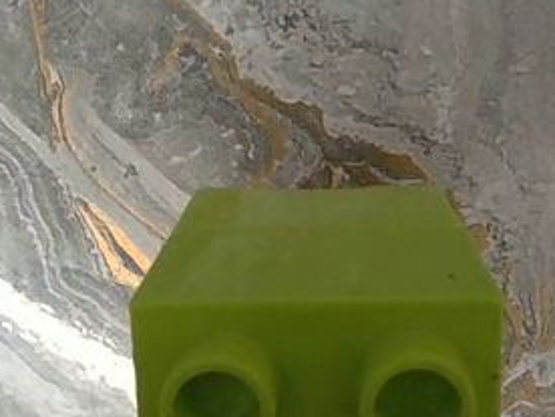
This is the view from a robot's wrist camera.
Query: I want to know how far the spot at column 395, row 409 is from the camera. [centimetres] Tell me briefly.
Result: Approximately 7.0 cm.
Query: I want to know how far the spot at column 13, row 204 is from the camera. [centimetres] Tell me briefly.
Result: Approximately 14.6 cm.
Query: I want to know how far the spot at column 491, row 333 is from the camera. [centimetres] Tell me briefly.
Result: Approximately 6.8 cm.
Query: I want to know how far the spot at column 149, row 202 is from the camera. [centimetres] Tell me briefly.
Result: Approximately 14.4 cm.
Query: I want to know how far the spot at column 543, row 266 is from the camera. [centimetres] Tell me briefly.
Result: Approximately 14.3 cm.
Query: I want to know how far the spot at column 240, row 405 is from the camera. [centimetres] Tell me briefly.
Result: Approximately 7.1 cm.
